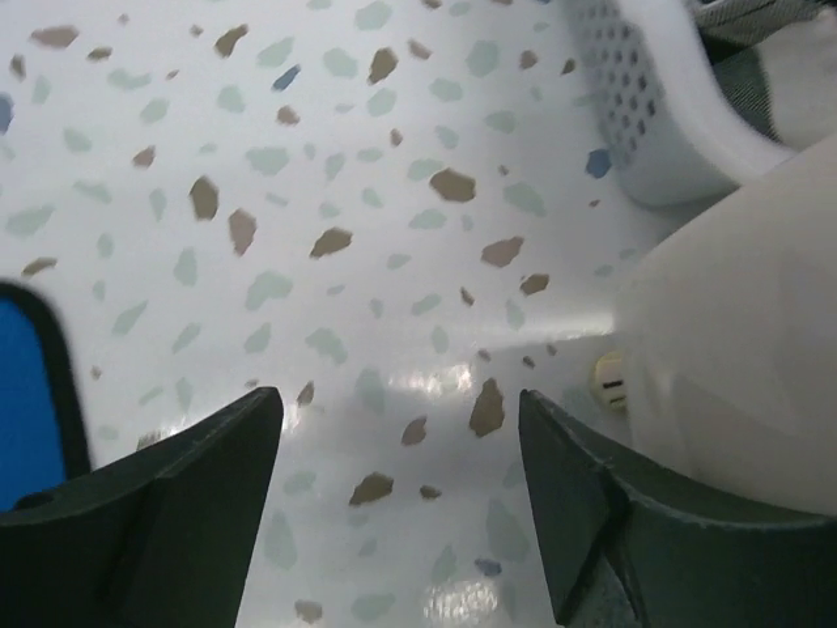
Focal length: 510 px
the blue cloth at (30, 437) lateral offset from jaws: left: 15.0 cm
range to the blue cloth at (30, 437): 20.1 cm
